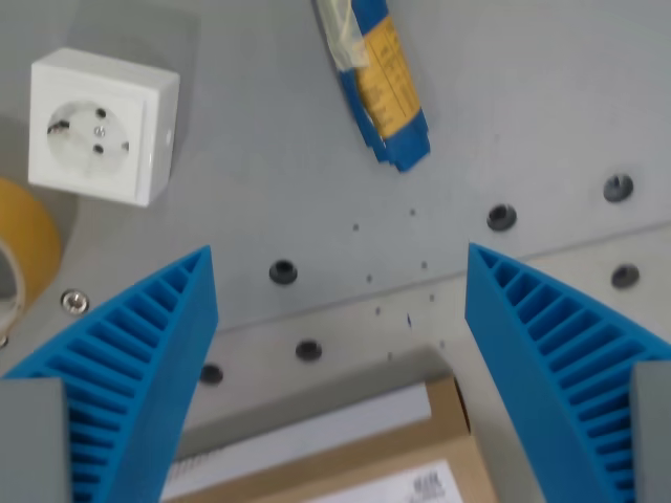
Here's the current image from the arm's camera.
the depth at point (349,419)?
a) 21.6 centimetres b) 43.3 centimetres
b) 43.3 centimetres
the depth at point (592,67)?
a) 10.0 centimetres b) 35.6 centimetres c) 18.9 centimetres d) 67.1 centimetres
b) 35.6 centimetres
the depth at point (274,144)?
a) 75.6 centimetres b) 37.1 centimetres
b) 37.1 centimetres
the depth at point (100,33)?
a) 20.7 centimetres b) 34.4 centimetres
b) 34.4 centimetres
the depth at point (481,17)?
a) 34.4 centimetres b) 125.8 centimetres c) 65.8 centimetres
a) 34.4 centimetres
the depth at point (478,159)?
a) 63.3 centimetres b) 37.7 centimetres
b) 37.7 centimetres
